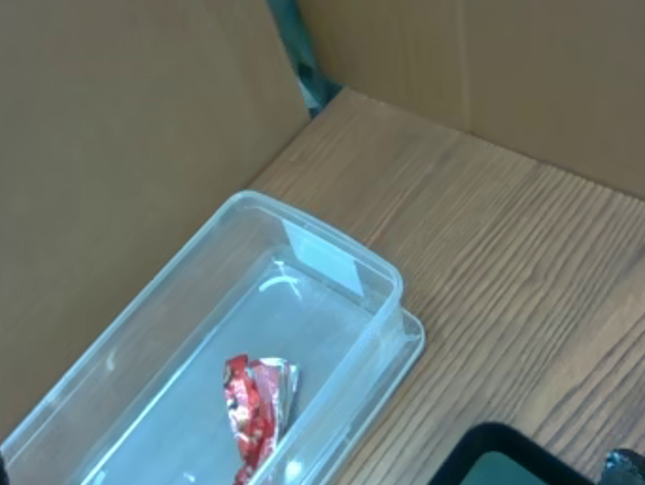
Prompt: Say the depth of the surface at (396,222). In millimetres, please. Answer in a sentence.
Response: The distance from the camera to the surface at (396,222) is 615 mm.

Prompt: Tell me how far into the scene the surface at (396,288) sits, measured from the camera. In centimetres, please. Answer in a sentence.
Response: The z-distance from the camera to the surface at (396,288) is 46.0 cm.

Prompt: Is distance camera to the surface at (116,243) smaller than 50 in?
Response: Yes

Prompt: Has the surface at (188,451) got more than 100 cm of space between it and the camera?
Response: No

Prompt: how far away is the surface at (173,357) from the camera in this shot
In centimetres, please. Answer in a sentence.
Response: From where the picture was taken, the surface at (173,357) is about 57.2 cm away.

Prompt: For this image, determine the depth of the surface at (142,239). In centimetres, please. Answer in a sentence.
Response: Looking through the camera, the surface at (142,239) is about 62.0 cm away.

